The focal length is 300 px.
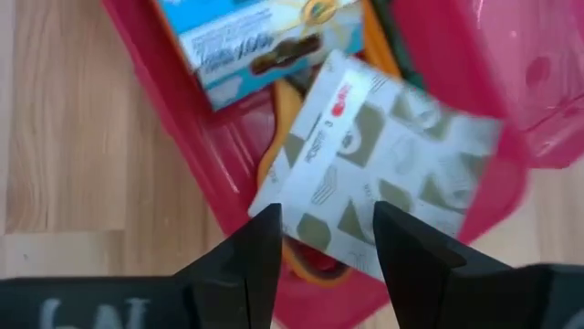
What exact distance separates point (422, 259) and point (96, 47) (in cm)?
15.0

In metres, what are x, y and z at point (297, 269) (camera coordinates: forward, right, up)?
(0.127, 0.003, -0.044)

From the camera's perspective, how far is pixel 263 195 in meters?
0.113

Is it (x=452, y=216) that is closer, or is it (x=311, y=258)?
(x=452, y=216)

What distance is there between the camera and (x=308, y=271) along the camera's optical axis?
128 mm

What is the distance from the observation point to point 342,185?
111 millimetres

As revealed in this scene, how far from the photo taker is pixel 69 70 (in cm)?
12.5

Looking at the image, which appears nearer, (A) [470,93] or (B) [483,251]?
(A) [470,93]

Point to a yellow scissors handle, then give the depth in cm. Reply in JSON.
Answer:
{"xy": [286, 111], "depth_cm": 13.7}

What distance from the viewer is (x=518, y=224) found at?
0.188 meters

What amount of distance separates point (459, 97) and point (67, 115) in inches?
7.22

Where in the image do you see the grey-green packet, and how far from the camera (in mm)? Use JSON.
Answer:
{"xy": [384, 155], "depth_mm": 113}

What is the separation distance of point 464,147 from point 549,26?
15.4cm

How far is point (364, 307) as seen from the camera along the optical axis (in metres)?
0.118

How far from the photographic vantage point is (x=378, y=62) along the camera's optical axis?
0.152 metres

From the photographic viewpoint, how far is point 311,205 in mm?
110

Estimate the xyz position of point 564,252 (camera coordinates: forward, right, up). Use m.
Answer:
(0.198, 0.184, -0.059)

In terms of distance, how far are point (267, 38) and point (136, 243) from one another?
10.2 cm

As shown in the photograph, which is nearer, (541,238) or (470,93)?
(470,93)
